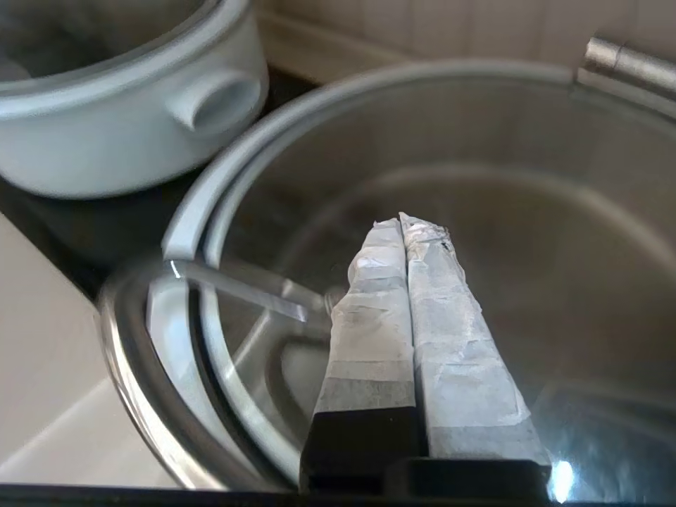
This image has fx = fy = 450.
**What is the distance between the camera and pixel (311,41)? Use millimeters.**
607 millimeters

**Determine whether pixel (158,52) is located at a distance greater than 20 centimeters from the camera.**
Yep

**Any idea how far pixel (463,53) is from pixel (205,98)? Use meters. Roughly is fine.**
0.28 meters

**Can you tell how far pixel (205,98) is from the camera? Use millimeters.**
397 millimeters

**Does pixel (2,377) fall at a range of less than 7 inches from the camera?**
Nope

